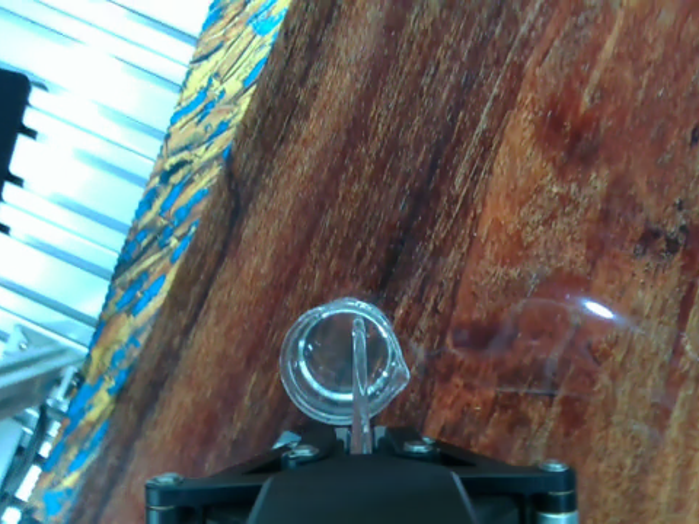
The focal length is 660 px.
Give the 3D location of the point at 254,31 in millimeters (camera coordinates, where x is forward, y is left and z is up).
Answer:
(532, 76, 184)

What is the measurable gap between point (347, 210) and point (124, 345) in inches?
8.21

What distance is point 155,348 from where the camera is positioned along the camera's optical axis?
535mm

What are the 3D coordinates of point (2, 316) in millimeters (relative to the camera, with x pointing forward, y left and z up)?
(541, 281, -44)

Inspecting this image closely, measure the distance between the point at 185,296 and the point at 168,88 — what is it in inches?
6.60

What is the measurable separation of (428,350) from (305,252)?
127 millimetres

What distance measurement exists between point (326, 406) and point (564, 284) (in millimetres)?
218

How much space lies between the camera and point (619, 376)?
0.522 m

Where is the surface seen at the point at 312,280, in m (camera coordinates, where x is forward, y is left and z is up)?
(0.530, 0.030, -0.015)

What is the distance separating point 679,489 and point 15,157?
597mm

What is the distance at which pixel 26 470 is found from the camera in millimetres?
534

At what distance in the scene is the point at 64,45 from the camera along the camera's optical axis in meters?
0.538

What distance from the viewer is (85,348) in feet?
1.746

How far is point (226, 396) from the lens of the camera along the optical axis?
1.750 feet

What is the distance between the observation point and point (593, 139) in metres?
0.521

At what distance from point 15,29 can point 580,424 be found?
0.554 meters

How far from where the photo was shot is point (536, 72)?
52.2 cm

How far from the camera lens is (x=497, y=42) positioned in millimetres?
523
